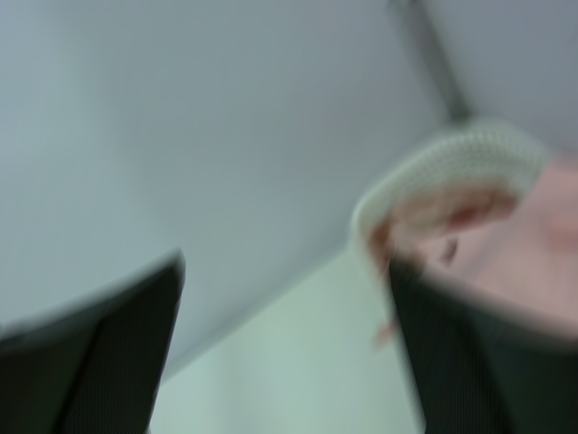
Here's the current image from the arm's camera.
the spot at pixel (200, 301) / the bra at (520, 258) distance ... 505 millimetres.
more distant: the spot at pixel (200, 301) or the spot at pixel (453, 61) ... The spot at pixel (200, 301).
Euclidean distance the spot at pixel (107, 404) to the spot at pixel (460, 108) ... 524 millimetres.
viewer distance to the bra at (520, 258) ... 321 millimetres.
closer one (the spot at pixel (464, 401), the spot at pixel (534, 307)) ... The spot at pixel (464, 401).
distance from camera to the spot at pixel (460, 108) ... 482 millimetres.
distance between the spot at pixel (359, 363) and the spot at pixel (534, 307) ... 259 millimetres.
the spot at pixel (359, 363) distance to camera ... 500 millimetres.
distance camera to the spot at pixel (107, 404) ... 88 millimetres.
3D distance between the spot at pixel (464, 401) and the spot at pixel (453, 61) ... 413 millimetres.
